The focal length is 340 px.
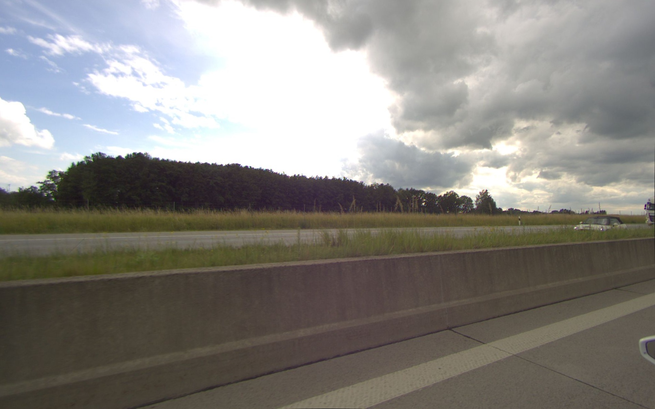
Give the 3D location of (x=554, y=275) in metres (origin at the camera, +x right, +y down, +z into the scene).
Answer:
(3.88, 1.15, 5.81)

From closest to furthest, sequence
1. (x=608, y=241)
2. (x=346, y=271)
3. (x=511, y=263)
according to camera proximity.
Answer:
(x=346, y=271)
(x=511, y=263)
(x=608, y=241)

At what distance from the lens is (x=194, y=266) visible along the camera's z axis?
290 cm

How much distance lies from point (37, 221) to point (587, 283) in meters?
25.2

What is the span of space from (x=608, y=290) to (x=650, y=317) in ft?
5.26

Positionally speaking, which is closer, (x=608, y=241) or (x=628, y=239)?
(x=608, y=241)

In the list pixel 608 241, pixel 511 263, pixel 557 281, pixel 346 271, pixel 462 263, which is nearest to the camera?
pixel 346 271

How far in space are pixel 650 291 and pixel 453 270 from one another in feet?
15.6

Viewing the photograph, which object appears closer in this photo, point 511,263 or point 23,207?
point 511,263

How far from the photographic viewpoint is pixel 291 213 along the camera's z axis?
29815 millimetres

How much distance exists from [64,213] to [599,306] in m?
25.7

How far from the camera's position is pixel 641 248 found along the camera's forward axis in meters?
8.03

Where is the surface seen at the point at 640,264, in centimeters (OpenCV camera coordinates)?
(721, 128, 779)

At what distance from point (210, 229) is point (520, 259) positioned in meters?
17.1

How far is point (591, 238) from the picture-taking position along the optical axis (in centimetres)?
675

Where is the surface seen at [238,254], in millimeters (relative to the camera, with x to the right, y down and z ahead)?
(-1005, 508, 3705)

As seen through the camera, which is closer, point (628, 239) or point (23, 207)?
point (628, 239)

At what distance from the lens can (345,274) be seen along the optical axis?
358cm

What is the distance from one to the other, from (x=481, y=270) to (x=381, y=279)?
1.85 m

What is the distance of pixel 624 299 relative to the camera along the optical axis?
567 centimetres

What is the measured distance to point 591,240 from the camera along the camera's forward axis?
670 cm

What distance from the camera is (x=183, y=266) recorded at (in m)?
3.09

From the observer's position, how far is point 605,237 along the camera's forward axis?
23.8 feet
